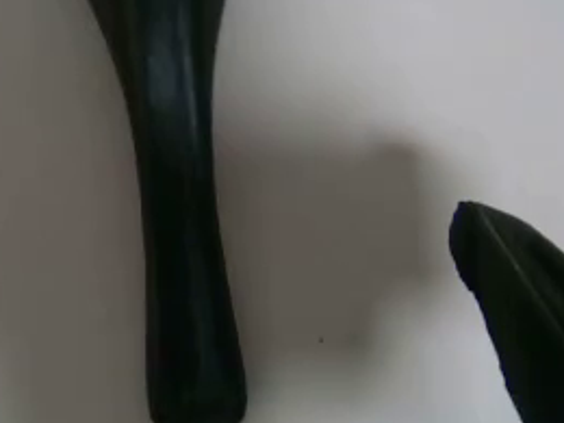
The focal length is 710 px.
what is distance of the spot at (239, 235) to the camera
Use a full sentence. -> The z-distance from the camera to the spot at (239, 235) is 177 mm.
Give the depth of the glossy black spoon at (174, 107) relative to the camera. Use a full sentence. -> The estimated depth of the glossy black spoon at (174, 107) from the camera is 156 mm.
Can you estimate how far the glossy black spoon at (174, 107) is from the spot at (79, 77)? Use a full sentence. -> The distance from the spot at (79, 77) to the glossy black spoon at (174, 107) is 32 mm.
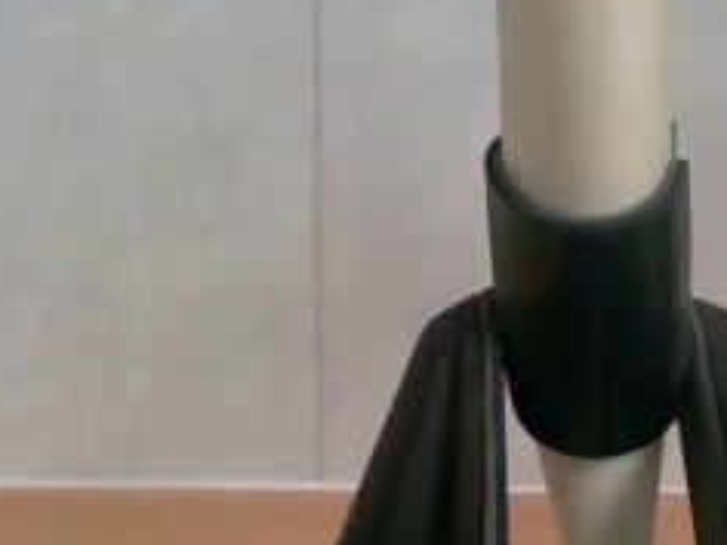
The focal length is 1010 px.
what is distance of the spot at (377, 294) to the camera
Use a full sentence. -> The z-distance from the camera to the spot at (377, 294) is 678 mm.
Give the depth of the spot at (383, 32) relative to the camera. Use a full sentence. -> The estimated depth of the spot at (383, 32) from the camera is 608 mm.
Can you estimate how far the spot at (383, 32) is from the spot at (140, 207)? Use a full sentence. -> The distance from the spot at (140, 207) to the spot at (383, 32) is 187 mm.
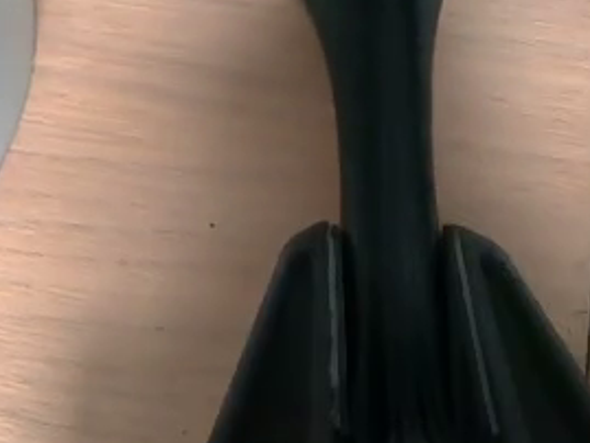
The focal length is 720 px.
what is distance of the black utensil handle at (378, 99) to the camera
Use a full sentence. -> The z-distance from the camera to the black utensil handle at (378, 99) is 141 mm.
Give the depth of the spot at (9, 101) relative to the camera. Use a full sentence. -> The estimated depth of the spot at (9, 101) from the camera is 168 mm.
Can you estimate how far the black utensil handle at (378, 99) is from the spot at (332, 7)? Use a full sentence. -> The distance from the spot at (332, 7) to the black utensil handle at (378, 99) is 24 mm.
